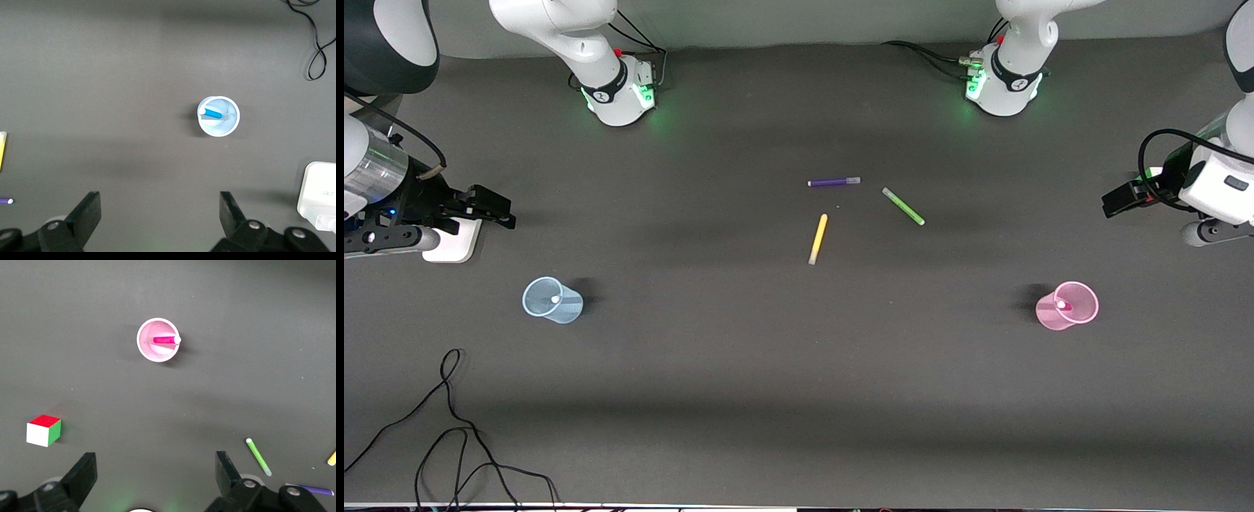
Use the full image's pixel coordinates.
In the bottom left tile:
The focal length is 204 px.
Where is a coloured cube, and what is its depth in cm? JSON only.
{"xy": [44, 430], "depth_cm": 54.3}
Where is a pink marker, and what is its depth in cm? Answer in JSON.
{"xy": [166, 340], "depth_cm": 43.5}
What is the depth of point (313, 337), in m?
0.49
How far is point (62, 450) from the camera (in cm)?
62.5
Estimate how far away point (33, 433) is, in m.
0.55
